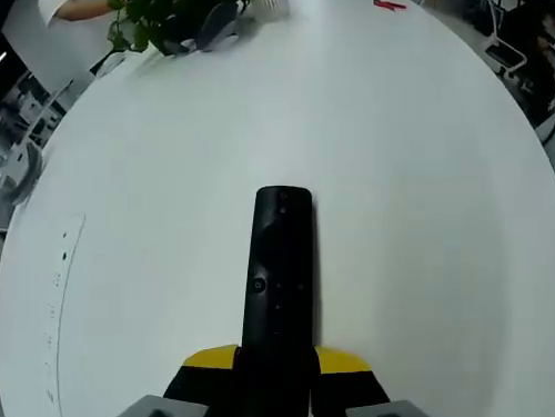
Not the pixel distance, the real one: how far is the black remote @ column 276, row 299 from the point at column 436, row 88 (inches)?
11.1 inches
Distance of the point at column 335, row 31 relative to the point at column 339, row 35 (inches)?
0.7 inches
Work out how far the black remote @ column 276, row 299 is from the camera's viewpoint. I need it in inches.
4.4 inches
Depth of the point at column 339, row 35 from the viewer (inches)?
11.5 inches
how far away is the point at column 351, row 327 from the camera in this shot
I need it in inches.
4.9 inches
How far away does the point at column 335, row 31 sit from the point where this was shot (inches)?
11.9 inches
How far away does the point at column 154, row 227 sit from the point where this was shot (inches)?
7.4 inches
